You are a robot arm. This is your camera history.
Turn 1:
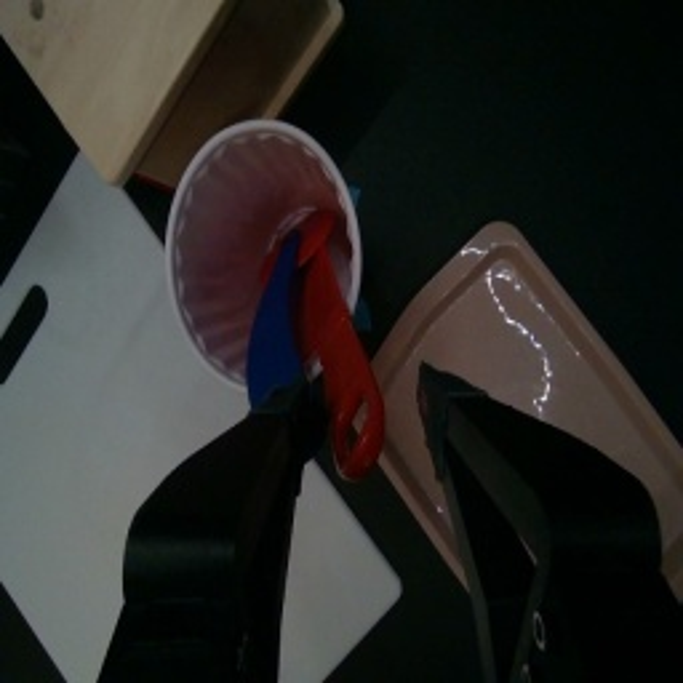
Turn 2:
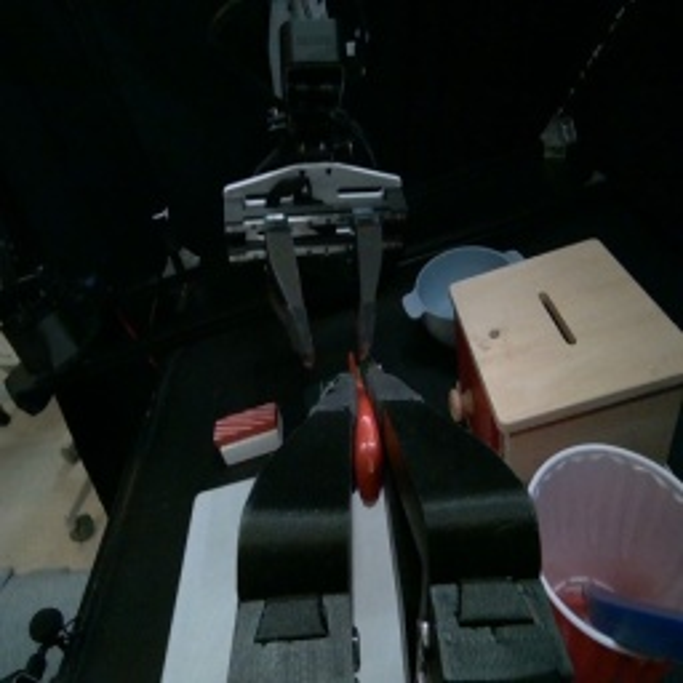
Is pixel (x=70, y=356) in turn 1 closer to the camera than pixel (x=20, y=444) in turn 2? yes
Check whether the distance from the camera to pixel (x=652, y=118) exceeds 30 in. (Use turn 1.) no
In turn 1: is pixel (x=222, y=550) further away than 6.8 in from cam no
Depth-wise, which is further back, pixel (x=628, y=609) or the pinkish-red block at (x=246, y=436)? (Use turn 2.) pinkish-red block at (x=246, y=436)
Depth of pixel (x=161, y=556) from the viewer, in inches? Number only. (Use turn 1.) 2.8
